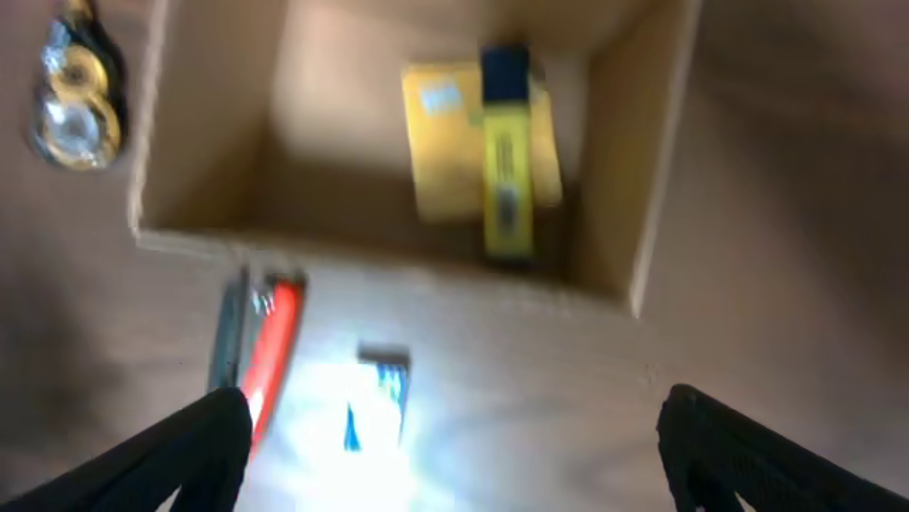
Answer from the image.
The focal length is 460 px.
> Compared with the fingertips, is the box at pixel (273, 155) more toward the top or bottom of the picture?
Top
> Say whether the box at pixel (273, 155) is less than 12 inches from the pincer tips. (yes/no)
Yes
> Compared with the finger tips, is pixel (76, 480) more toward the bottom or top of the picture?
Bottom
